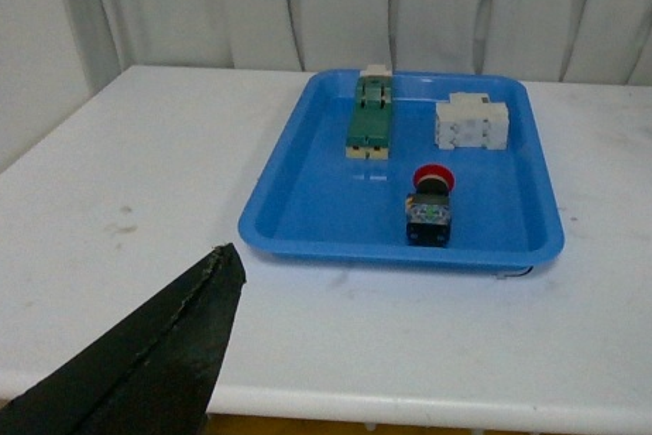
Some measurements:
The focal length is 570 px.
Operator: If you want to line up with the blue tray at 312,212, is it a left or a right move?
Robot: left
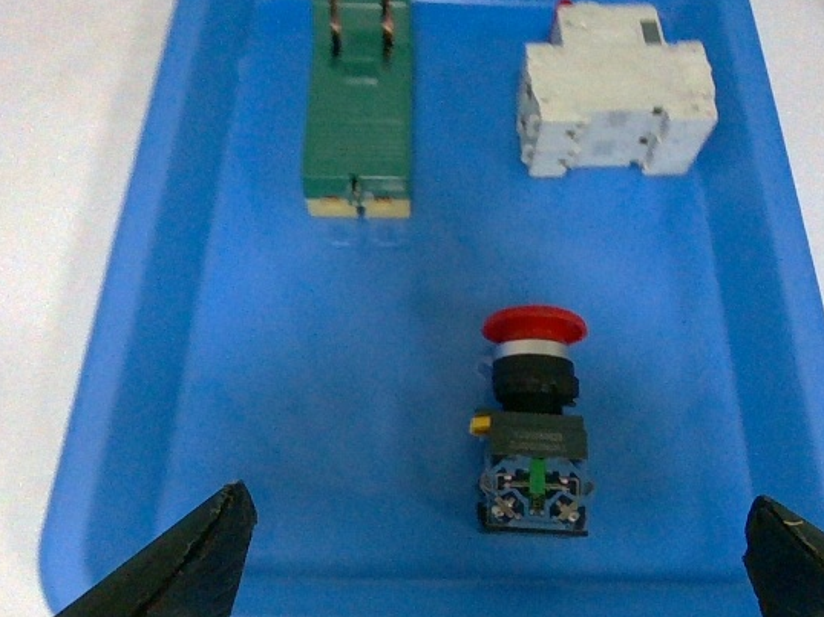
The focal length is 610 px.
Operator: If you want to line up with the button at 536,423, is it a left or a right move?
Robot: right
